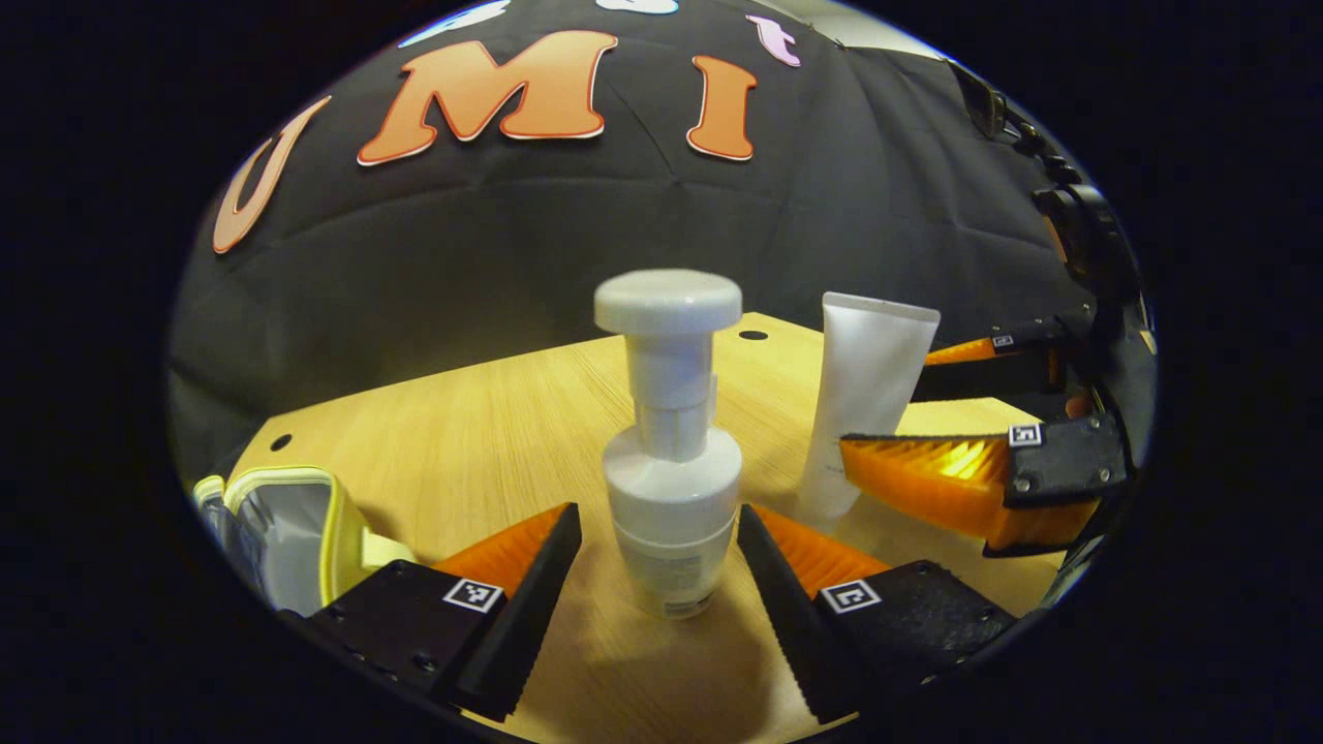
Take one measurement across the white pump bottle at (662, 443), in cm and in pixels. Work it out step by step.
Actual size ≈ 4.4 cm
Edge pixels: (609, 443), (736, 443)
Size in pixels = 736 − 609 = 127 px
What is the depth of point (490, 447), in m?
0.298
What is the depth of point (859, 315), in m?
0.131
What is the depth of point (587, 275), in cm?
51.7
